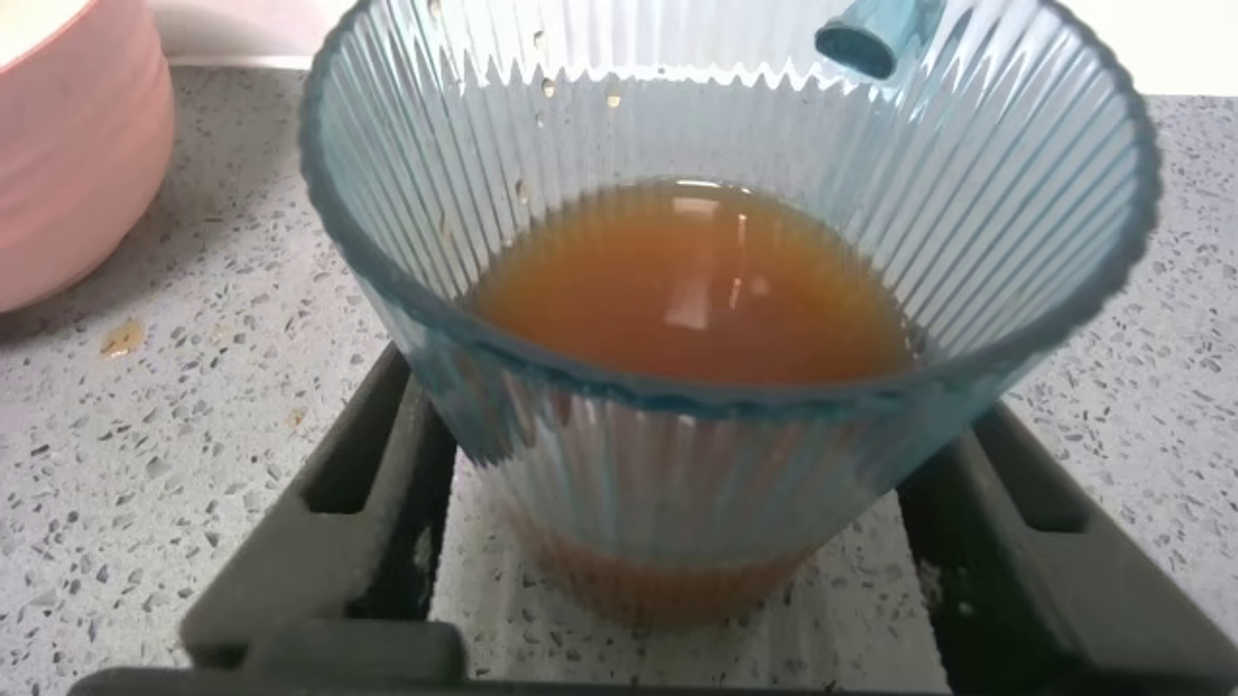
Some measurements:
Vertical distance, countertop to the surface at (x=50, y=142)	5.4 centimetres.
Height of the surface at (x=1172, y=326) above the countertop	0.0 centimetres.
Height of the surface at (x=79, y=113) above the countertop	5.6 centimetres.
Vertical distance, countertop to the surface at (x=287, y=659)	7.6 centimetres.
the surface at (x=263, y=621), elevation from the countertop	7.3 centimetres.
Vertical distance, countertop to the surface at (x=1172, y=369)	0.0 centimetres.
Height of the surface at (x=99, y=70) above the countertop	6.1 centimetres.
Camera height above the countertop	14.3 centimetres.
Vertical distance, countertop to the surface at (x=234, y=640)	7.4 centimetres.
